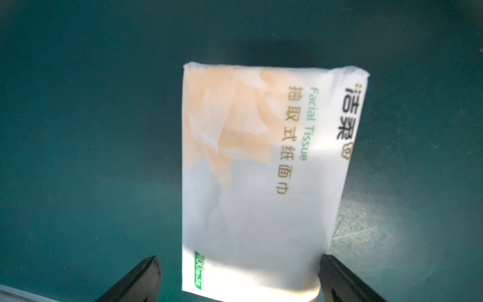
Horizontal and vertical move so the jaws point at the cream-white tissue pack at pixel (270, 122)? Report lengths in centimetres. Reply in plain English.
1.4 centimetres to the right and 6.7 centimetres up should do it.

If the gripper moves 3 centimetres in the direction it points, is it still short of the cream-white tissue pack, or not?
no

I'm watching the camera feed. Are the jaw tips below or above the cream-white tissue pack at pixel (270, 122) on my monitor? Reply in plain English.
In the picture, the jaw tips are below the cream-white tissue pack at pixel (270, 122).

